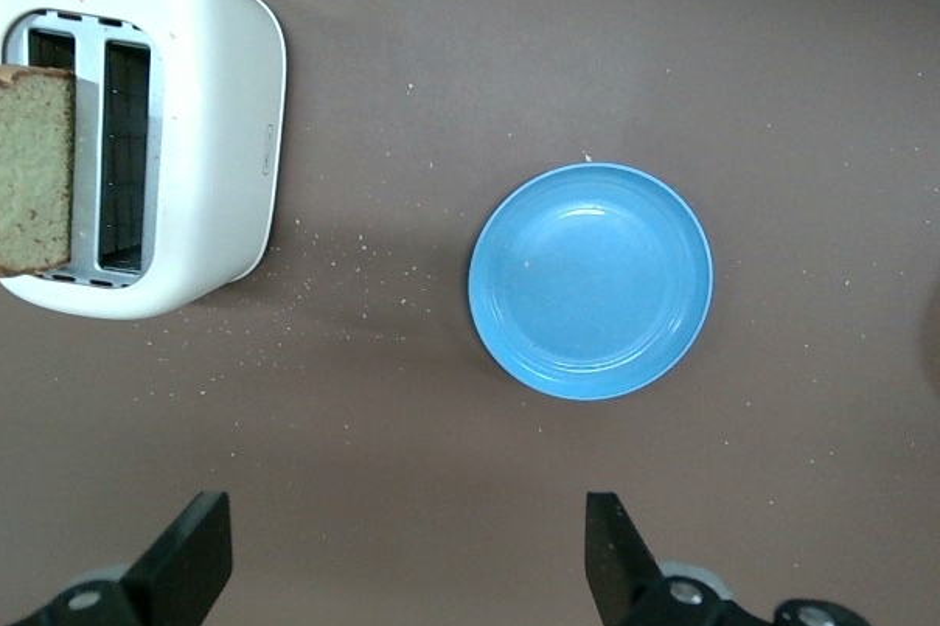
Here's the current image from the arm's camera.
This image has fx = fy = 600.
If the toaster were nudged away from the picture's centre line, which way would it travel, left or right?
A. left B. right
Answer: A. left
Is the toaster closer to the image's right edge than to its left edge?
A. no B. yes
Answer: A. no
